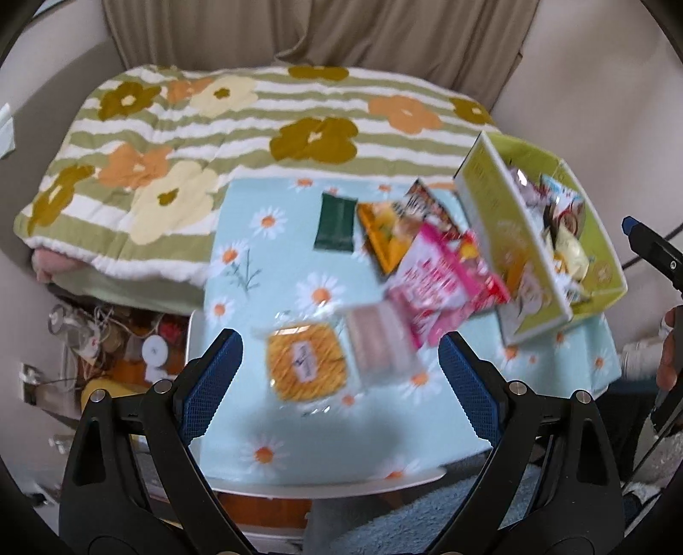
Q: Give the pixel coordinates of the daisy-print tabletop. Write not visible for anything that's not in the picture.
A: (273, 273)
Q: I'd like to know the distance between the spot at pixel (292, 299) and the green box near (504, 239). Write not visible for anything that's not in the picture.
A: approx 29.7 centimeters
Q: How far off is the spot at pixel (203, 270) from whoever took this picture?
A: It's roughly 48.9 centimeters from the lens.
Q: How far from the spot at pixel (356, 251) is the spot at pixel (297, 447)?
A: About 26.0 centimeters, straight-line.
